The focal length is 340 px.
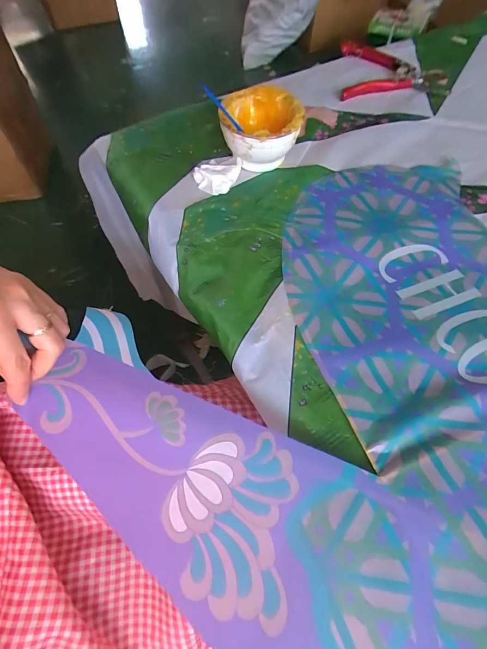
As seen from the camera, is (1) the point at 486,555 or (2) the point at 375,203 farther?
(2) the point at 375,203

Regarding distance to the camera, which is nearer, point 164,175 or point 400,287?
point 400,287

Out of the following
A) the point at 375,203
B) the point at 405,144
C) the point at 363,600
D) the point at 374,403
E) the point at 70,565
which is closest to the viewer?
the point at 363,600

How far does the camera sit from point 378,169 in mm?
429

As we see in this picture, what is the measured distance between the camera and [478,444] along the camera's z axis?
257 millimetres

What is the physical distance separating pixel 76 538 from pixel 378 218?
1.557ft

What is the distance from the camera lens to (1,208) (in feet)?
4.832

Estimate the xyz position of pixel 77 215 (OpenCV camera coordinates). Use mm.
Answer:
(-673, -439, 1366)

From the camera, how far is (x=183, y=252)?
373mm

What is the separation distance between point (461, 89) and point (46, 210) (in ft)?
4.695

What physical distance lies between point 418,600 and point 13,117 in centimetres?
156.3

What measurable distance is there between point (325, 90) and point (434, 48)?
12.01 inches

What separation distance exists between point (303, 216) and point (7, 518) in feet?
1.391

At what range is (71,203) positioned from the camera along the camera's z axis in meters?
1.353

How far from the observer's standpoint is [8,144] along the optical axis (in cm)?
119.3

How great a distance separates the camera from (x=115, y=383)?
0.278m

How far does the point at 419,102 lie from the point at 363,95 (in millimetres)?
84

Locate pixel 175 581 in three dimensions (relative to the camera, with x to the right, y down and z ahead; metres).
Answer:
(-0.045, 0.168, 0.221)

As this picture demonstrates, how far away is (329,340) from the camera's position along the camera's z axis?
0.309 meters

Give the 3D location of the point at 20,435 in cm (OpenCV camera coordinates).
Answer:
(-24.0, 11.9, 36.4)

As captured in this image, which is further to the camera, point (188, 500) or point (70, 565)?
point (70, 565)

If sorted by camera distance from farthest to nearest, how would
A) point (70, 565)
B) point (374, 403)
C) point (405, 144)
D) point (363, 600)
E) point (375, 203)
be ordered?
point (405, 144), point (375, 203), point (70, 565), point (374, 403), point (363, 600)

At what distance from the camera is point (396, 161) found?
0.437 metres
